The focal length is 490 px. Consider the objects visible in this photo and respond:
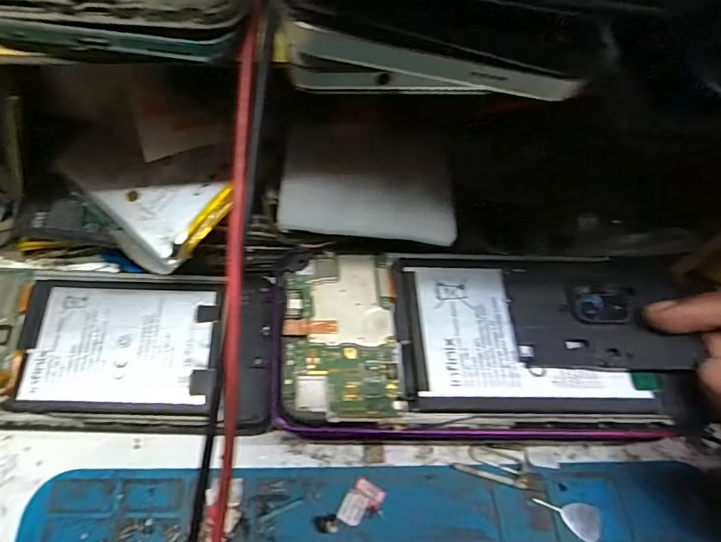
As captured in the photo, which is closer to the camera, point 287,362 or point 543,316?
point 287,362

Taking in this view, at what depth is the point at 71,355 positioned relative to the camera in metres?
0.205

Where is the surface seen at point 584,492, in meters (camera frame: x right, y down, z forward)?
(0.095, 0.095, 0.228)

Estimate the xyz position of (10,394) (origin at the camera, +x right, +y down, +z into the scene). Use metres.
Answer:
(-0.150, 0.053, 0.197)

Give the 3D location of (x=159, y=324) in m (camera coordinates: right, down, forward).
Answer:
(-0.093, 0.025, 0.217)

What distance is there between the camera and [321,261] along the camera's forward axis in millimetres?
207

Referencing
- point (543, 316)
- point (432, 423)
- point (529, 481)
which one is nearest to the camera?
point (432, 423)

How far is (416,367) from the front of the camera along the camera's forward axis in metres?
0.190

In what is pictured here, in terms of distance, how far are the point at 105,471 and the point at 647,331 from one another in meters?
0.224

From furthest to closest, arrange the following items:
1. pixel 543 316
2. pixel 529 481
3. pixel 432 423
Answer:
pixel 529 481 → pixel 543 316 → pixel 432 423

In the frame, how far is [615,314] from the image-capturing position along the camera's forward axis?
0.205 meters

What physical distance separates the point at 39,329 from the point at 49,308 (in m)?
0.010

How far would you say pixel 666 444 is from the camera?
0.248 m

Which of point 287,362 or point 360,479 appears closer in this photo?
point 287,362

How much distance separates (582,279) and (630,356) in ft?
0.113

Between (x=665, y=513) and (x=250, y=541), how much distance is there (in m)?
0.175

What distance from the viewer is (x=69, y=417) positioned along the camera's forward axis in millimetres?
197

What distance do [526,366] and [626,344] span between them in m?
0.038

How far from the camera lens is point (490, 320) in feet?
0.668

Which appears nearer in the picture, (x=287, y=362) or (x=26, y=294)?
(x=287, y=362)

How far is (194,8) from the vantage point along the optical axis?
0.118 meters

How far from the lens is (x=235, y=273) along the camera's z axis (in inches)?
5.22

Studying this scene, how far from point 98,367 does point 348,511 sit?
12.3 centimetres
